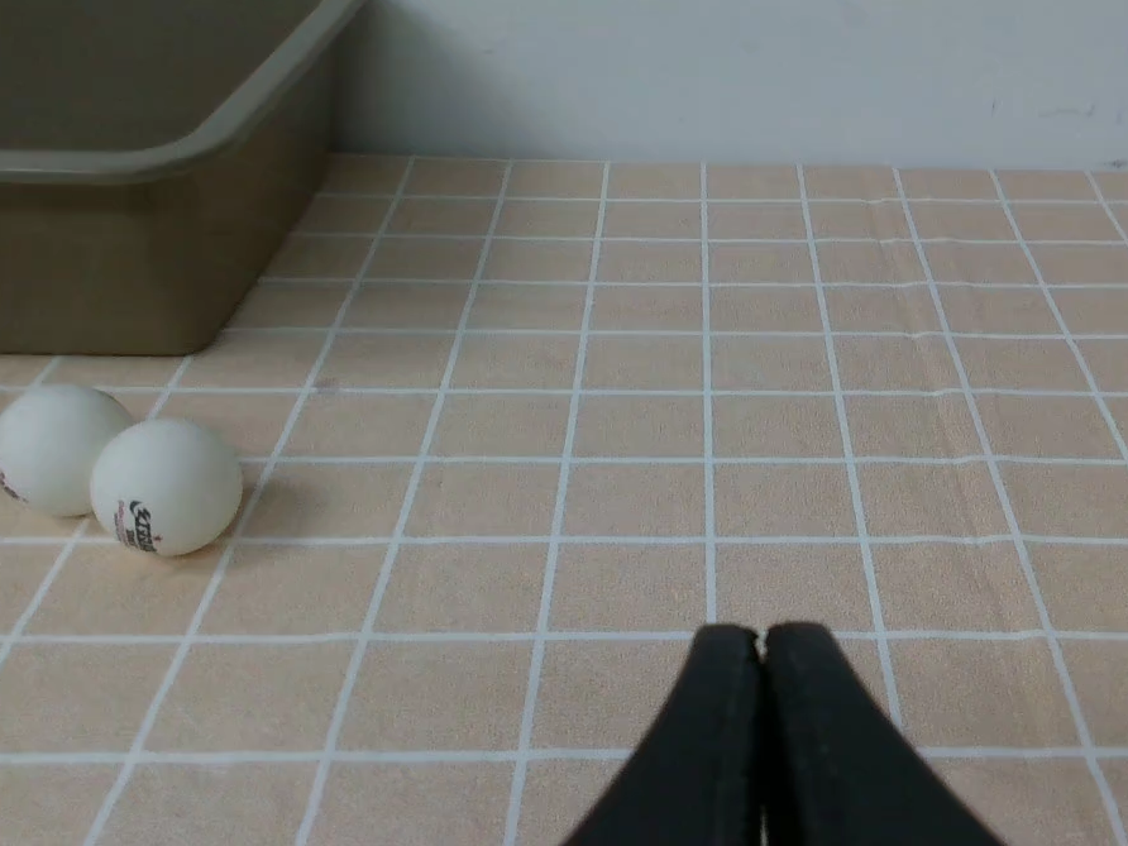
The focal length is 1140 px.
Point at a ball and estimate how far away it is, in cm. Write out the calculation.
Location: (168, 481)
Edge pixels: (135, 548), (197, 425)
Size in the image = √((197 − 135)² + (548 − 425)²) = 138 px
Physical size ≈ 3.8 cm
Distance from the camera = focal length × physical size ÷ size in the image = 1140 × 3.8 ÷ 138 = 31.4 cm
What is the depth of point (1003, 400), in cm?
41.5
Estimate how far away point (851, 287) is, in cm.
47.8
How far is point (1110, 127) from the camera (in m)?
0.56
